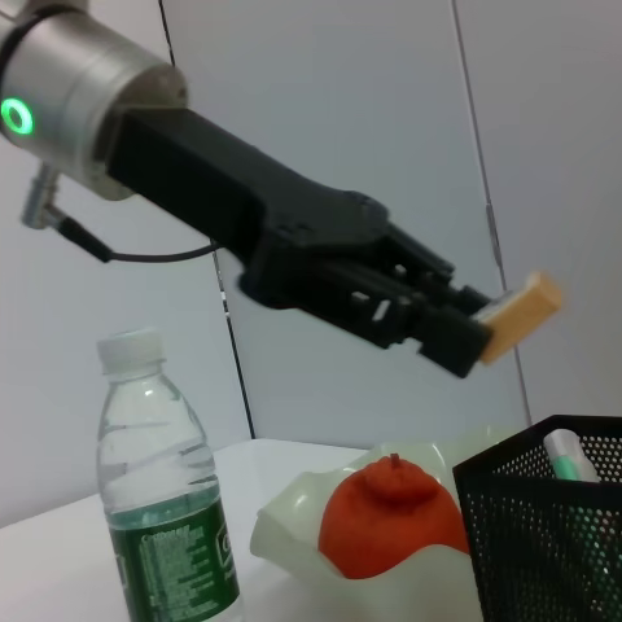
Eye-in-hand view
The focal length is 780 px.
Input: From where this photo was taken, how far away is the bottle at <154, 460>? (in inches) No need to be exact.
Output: Approximately 16 inches
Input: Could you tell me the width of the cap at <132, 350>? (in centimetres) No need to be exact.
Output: Approximately 2 centimetres
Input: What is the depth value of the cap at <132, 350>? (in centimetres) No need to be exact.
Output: Approximately 40 centimetres
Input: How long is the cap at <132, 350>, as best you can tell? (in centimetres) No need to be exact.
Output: Approximately 3 centimetres
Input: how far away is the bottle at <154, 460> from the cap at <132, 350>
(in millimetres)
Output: Approximately 57 millimetres
